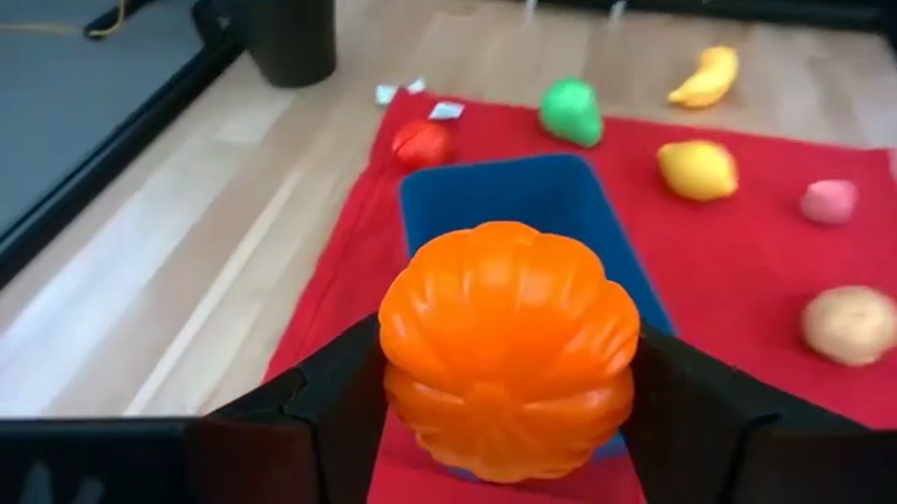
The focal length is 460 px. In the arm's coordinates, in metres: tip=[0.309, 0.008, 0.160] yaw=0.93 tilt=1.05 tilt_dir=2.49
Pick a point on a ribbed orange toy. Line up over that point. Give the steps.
Ribbed orange toy: at (510, 347)
Where the gripper would land: (493, 335)
Offset right in the picture ~ -0.001 m
Offset up in the picture ~ -0.019 m
Picture right, in the arm's axes = (cos(yaw), sin(yaw)) = (cos(0.93), sin(0.93)) = (0.598, 0.802)
Picture up, in the arm's axes = (-sin(yaw), cos(yaw)) = (-0.802, 0.598)
Move = offset right * picture right + offset up * picture up = -0.001 * (0.598, 0.802) + (-0.019) * (-0.802, 0.598) = (0.015, -0.012) m
Goal = tip + move = (0.309, 0.008) + (0.015, -0.012) = (0.324, -0.004) m
Length of the move = sqrt(0.015**2 + (-0.012)**2) = 0.019 m
Lined up before the move (within 0.02 m)? 0.019 < 0.02, so yes
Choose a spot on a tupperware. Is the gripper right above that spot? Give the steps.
Tupperware: at (515, 200)
Where the gripper would land: (493, 335)
Offset right in the picture ~ 0.035 m
Offset up in the picture ~ 0.184 m
Picture right, in the arm's axes = (cos(yaw), sin(yaw)) = (cos(0.93), sin(0.93)) = (0.598, 0.802)
Picture up, in the arm's axes = (-sin(yaw), cos(yaw)) = (-0.802, 0.598)
Move = offset right * picture right + offset up * picture up = 0.035 * (0.598, 0.802) + 0.184 * (-0.802, 0.598) = (-0.127, 0.138) m
Goal = tip + move = (0.309, 0.008) + (-0.127, 0.138) = (0.182, 0.146) m
Length of the move = sqrt((-0.127)**2 + 0.138**2) = 0.188 m
Lined up (within 0.02 m)? 0.188 >= 0.02, so no
